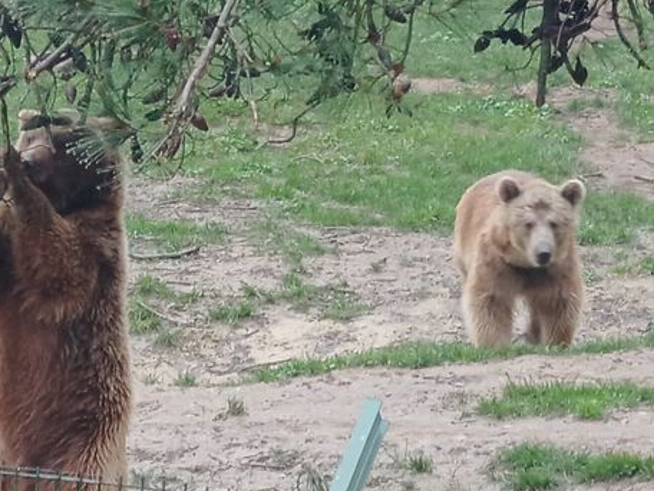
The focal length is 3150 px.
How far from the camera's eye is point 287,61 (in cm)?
938

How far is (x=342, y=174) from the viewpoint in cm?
3391

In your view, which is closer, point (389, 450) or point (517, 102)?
point (389, 450)

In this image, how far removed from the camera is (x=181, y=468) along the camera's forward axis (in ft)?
54.1

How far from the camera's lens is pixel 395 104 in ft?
32.3

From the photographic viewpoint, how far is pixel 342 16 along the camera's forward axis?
963 centimetres

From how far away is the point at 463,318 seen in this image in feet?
79.9

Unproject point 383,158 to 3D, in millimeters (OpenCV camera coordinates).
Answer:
(632, -969, 35201)

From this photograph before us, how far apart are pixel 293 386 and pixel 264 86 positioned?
9.47 metres

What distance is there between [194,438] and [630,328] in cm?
734

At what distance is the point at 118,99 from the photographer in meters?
8.86

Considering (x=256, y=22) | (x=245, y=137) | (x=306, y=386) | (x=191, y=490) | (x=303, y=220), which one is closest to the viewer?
(x=256, y=22)

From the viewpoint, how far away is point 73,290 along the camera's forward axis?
45.4ft

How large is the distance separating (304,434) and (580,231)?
12.5 m

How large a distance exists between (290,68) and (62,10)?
66cm

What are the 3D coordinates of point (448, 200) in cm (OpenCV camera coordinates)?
(121, -45, 3152)

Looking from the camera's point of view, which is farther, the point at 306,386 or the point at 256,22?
the point at 306,386

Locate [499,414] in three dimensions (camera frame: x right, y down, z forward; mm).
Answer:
(935, 912, 17077)

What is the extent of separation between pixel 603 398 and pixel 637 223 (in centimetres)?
1299

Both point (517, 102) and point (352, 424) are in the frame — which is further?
point (517, 102)

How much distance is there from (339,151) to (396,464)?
66.9 feet

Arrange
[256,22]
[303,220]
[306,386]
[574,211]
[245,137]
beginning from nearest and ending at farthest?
[256,22]
[306,386]
[574,211]
[303,220]
[245,137]

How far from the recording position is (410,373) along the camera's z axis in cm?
1924
